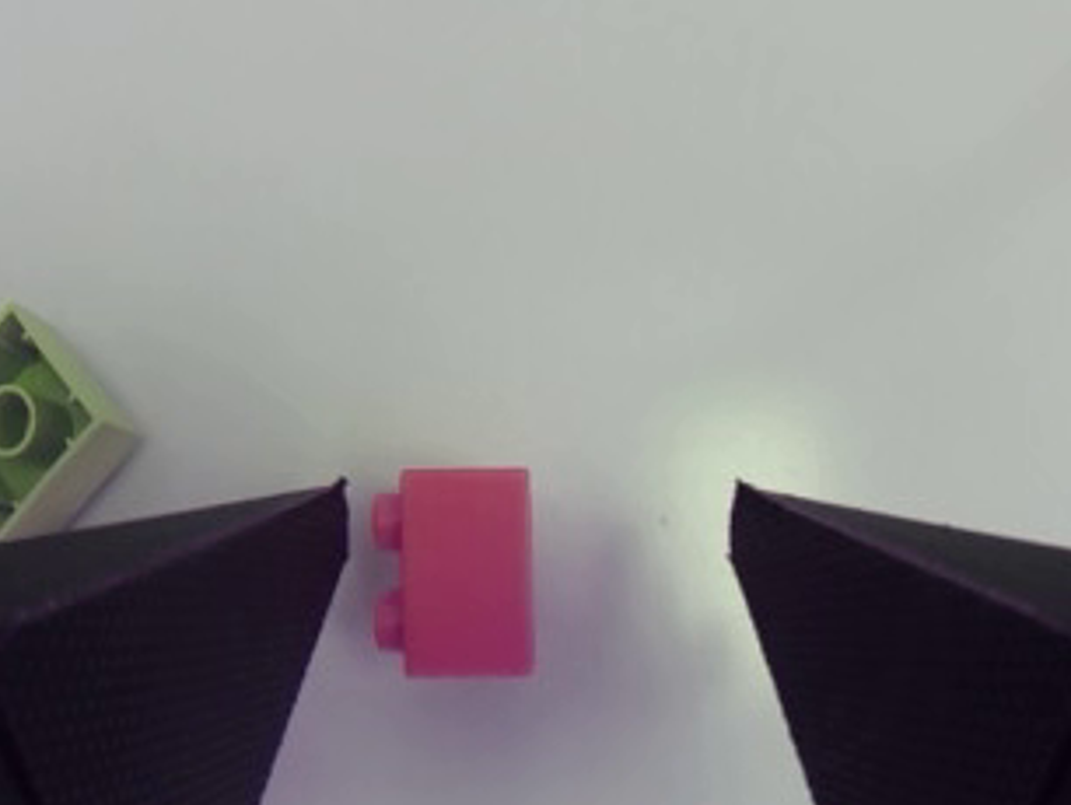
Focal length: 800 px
How broad is the red two-stud brick at (467,572)? Reply in plain English.
It's about 2 cm across.
Find the depth of the red two-stud brick at (467,572). Reply in plain English.
Estimated at 11 cm.
